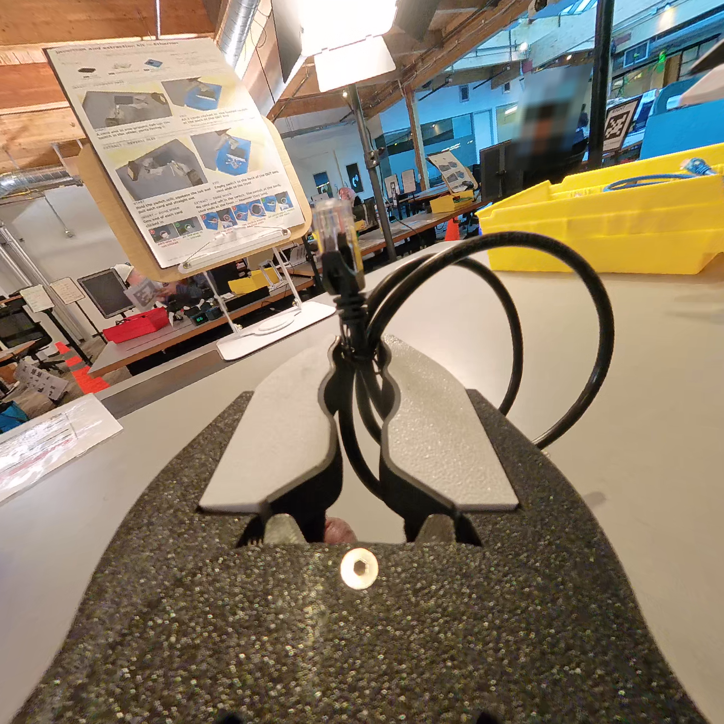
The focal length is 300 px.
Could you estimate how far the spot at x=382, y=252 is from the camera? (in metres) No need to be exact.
2.20 m
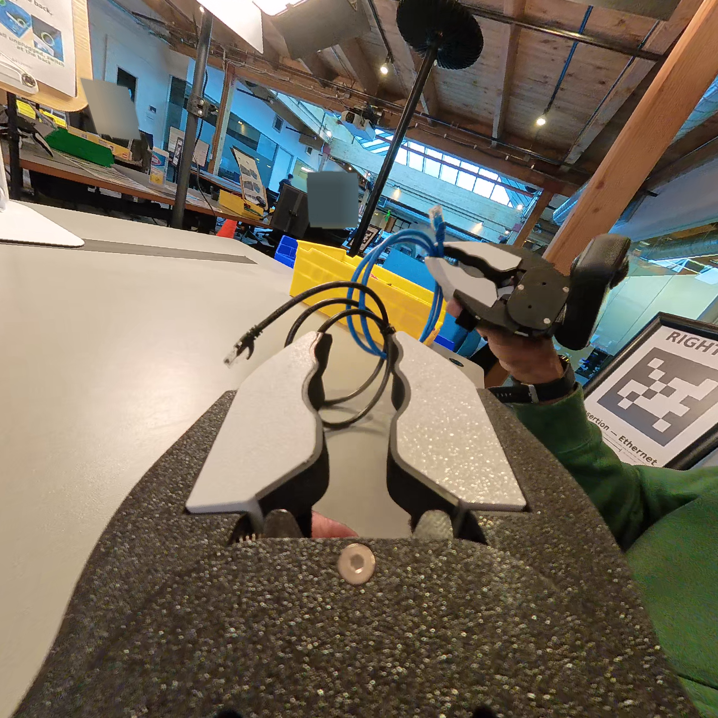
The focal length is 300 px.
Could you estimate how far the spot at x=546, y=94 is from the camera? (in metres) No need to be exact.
3.86 m
